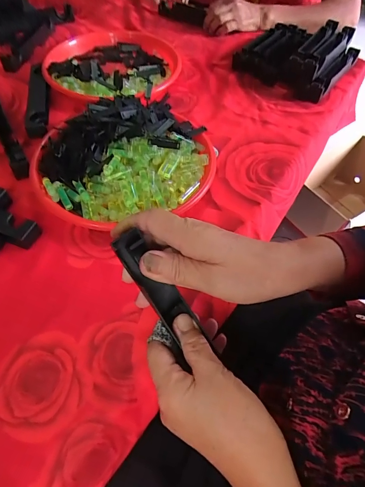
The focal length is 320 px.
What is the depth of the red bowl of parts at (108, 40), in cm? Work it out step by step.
Opposite edges: (41, 70), (181, 62)
Actual size: about 26.9 cm
Apparent size = sqrt((181 - 41)^2 + (70 - 62)^2) = 140 px
Distance = focal length * actual size / apparent size = 320 * 26.9 / 140 = 61.5 cm
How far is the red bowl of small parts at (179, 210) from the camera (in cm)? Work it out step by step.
Opposite edges: (29, 169), (212, 183)
Actual size: about 25.8 cm
Apparent size = sqrt((212 - 29)^2 + (183 - 169)^2) = 184 px
Distance = focal length * actual size / apparent size = 320 * 25.8 / 184 = 44.9 cm
